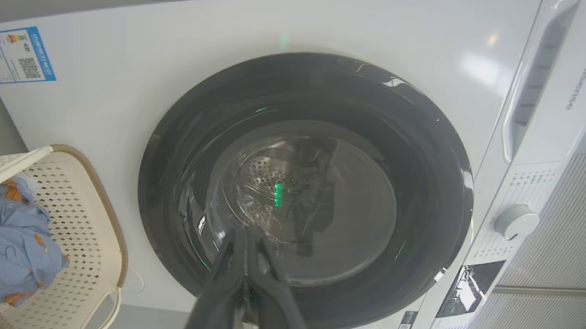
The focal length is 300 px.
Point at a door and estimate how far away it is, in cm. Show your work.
Pixel: (169, 172)
Endpoints: (150, 139), (465, 235)
Size in pixels = √((465 - 150)² + (235 - 139)²) = 329 px
Actual size ≈ 44.9 cm
Depth = focal length × actual size / size in pixels = 300 × 44.9 / 329 = 40.9 cm
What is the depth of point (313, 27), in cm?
32.4
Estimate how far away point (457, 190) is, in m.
0.37
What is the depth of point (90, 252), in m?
0.54
